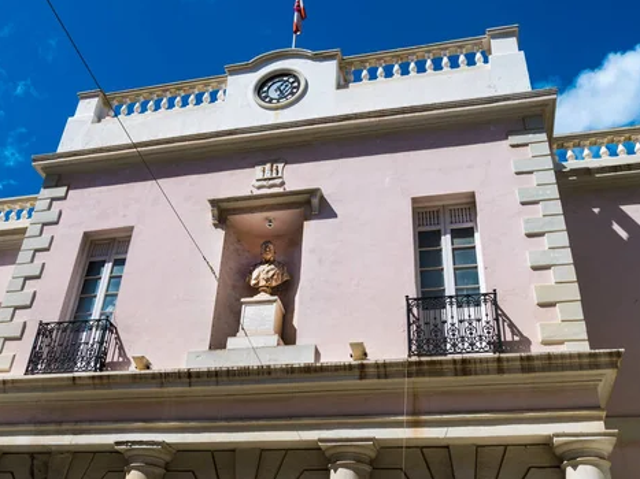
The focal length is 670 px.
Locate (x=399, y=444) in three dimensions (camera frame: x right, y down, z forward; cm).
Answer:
(93, 241, 792)

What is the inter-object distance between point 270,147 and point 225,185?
3.24 ft

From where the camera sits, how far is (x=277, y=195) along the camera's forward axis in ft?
33.7

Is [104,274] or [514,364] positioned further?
[104,274]

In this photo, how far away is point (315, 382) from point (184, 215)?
12.9ft

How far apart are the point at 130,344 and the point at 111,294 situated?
116 centimetres

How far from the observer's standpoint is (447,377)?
7872mm

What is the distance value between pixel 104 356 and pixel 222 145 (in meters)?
3.94

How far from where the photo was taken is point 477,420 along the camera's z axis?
7.74 metres

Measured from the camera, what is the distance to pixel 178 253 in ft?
33.9

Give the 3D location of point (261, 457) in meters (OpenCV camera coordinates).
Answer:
(-0.74, 2.75, 8.42)

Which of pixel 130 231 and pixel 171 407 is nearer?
pixel 171 407

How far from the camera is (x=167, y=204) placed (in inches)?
432

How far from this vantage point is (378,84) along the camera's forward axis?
442 inches

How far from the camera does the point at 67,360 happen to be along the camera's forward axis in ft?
31.5

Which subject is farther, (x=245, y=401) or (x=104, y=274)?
(x=104, y=274)

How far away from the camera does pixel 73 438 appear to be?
881 centimetres

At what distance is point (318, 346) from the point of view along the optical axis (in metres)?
8.93

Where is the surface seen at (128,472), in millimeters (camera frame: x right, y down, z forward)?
(-2431, 2960, 8421)

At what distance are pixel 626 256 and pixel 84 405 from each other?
8.34 m

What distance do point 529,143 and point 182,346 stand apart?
5781 millimetres
